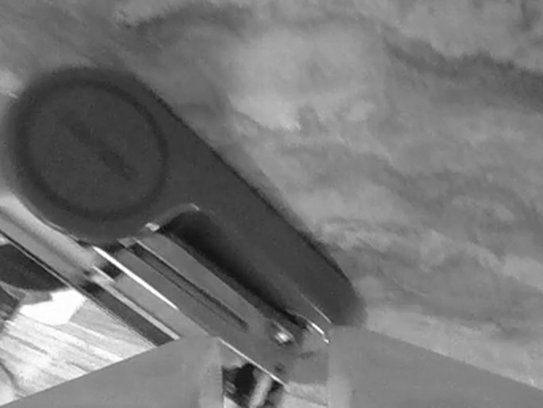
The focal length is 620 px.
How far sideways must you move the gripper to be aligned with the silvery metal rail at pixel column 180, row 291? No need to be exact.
14 millimetres left
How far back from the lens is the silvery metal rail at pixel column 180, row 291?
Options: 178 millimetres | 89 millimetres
89 millimetres
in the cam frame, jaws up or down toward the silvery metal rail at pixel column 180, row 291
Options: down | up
up
